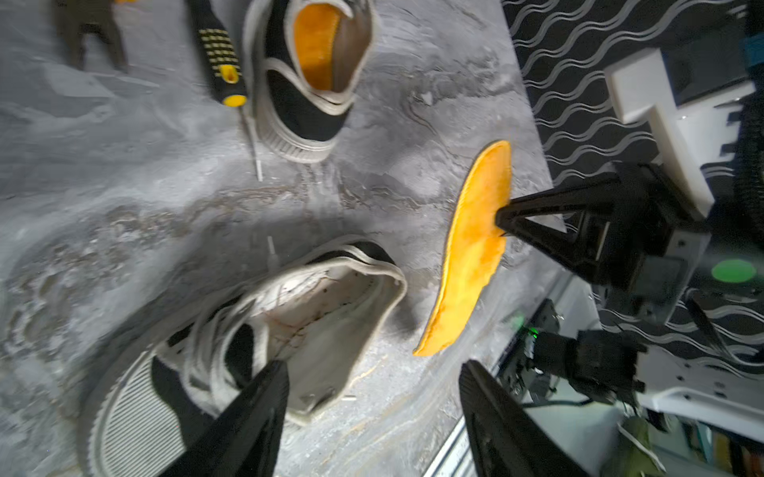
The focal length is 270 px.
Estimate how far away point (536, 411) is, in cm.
46.2
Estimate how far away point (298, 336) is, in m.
0.238
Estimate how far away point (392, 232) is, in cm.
32.9
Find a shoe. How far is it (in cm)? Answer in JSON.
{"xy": [306, 317], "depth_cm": 24.5}
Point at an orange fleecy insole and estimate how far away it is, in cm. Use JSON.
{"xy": [476, 242], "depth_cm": 23.4}
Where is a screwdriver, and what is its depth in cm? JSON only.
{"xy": [224, 72], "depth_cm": 21.6}
